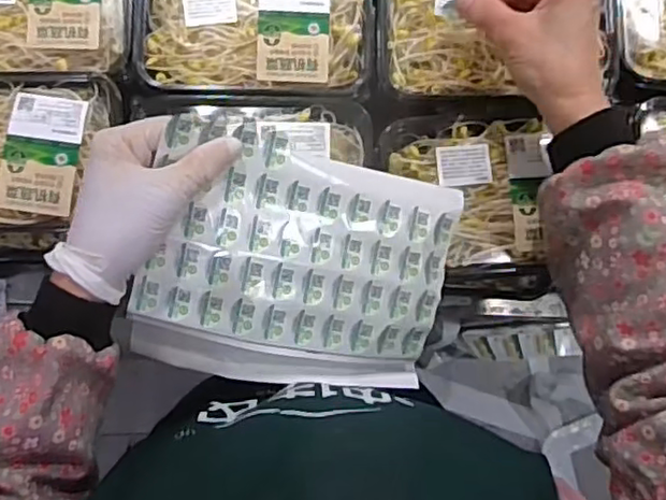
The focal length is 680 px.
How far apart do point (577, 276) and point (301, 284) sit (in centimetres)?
18.5

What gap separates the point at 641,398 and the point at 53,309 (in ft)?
1.15

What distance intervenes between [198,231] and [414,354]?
0.18 metres

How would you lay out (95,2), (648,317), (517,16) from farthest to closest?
(95,2) > (517,16) > (648,317)

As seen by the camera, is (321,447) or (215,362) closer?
(321,447)

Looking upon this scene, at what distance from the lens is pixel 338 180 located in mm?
446

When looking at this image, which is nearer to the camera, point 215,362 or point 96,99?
point 215,362

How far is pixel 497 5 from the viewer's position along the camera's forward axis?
47.7 cm

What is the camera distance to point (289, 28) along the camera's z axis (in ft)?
1.73

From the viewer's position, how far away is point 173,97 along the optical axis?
0.52 metres

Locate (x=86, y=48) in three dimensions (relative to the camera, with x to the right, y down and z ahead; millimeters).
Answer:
(-193, -158, 519)

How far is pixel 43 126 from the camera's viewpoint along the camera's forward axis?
0.49 metres

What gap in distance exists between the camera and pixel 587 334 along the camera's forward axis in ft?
1.51

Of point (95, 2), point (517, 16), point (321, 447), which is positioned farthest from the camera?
point (95, 2)

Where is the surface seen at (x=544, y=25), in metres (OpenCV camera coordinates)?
(0.138, -0.149, 0.463)

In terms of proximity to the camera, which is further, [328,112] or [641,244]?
[328,112]

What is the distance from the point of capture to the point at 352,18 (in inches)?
21.27

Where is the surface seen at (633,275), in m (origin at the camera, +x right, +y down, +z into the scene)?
(0.182, 0.016, 0.433)

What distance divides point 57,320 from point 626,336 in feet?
1.11

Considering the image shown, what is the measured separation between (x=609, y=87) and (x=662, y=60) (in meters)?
0.05

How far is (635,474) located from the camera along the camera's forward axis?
38.7 cm

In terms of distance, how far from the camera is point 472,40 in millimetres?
542

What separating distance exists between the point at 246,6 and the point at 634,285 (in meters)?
0.34
